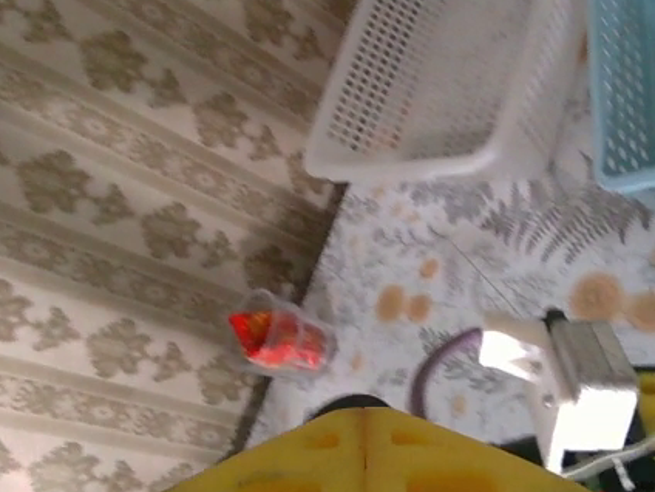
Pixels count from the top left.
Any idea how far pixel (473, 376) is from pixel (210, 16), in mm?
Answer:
Around 490 mm.
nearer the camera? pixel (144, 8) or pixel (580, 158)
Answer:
Pixel (580, 158).
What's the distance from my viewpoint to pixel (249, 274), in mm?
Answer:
Around 761 mm.
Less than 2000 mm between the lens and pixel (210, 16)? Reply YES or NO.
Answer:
YES.
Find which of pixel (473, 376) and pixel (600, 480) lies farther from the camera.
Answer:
Pixel (473, 376).
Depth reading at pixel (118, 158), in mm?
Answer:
Around 657 mm.
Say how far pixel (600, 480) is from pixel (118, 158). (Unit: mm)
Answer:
Around 559 mm.
